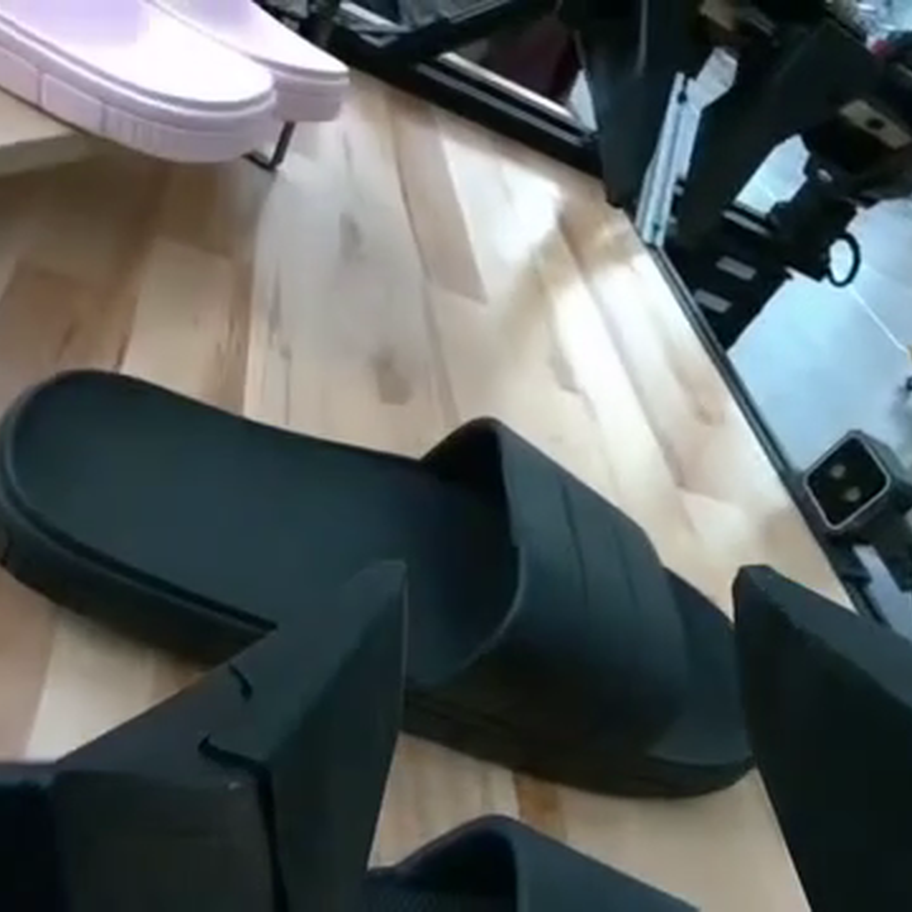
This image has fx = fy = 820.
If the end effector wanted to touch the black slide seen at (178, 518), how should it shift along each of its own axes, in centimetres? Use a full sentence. Go 10.1 centimetres to the left, 3.6 centimetres down and 11.1 centimetres forward.
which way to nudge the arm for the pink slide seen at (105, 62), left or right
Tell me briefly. Left.
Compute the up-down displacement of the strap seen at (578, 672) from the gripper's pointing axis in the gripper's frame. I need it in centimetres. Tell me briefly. Approximately 7.9 centimetres down.
